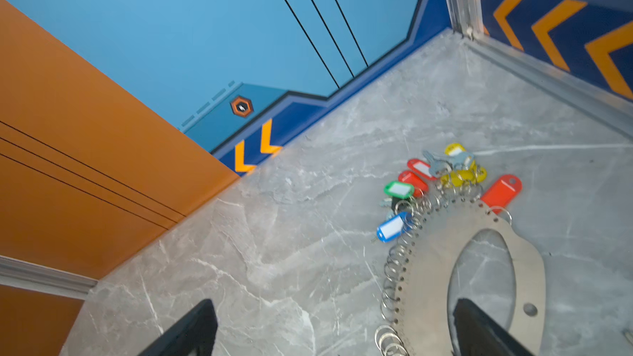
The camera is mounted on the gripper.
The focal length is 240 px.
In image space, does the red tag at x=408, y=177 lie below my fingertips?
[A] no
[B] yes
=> A
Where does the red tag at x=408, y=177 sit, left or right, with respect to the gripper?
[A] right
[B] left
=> A
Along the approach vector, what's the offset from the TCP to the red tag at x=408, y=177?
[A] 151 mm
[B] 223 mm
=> B
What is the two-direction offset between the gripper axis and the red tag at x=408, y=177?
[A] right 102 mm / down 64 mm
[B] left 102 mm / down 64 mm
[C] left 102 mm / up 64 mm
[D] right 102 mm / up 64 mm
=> A
